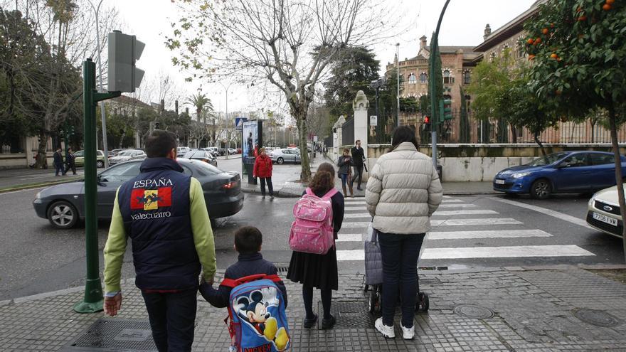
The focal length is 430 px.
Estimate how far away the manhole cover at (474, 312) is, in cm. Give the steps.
Endpoints: (453, 309), (494, 313)
Physical size ≈ 41.3 cm
Size in the image = sqrt((494 - 453)^2 + (313 - 309)^2) = 41 px
Depth = focal length * physical size / size in the image = 430 * 41.3 / 41 = 433.1 cm
